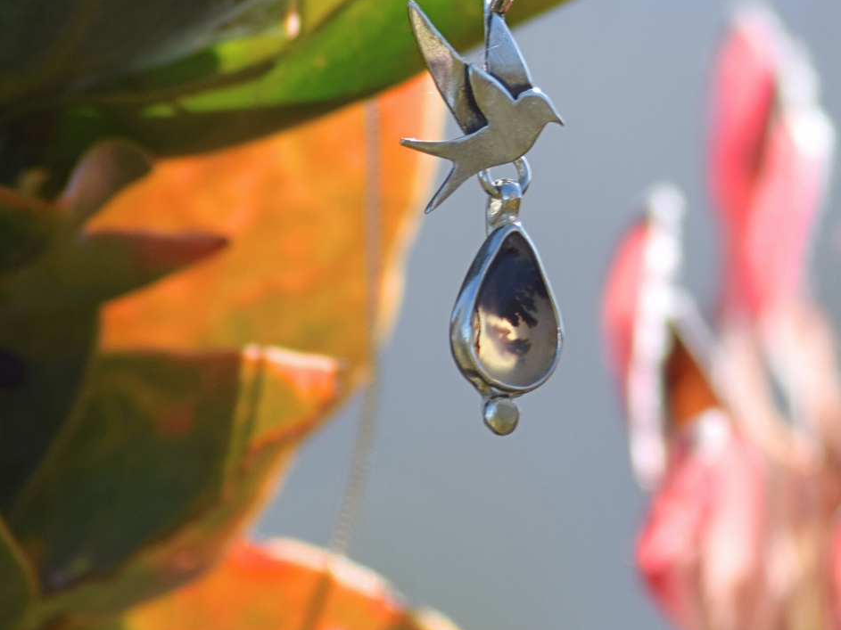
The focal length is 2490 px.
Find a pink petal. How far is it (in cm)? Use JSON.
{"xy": [766, 164], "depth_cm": 29.6}
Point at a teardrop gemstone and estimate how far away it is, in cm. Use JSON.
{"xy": [515, 316], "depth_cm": 22.3}
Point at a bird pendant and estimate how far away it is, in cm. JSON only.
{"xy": [481, 102], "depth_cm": 22.4}
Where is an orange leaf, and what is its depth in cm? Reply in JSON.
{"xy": [283, 236], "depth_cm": 24.5}
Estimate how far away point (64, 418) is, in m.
0.21
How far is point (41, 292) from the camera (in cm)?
20.3
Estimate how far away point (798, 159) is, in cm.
29.4
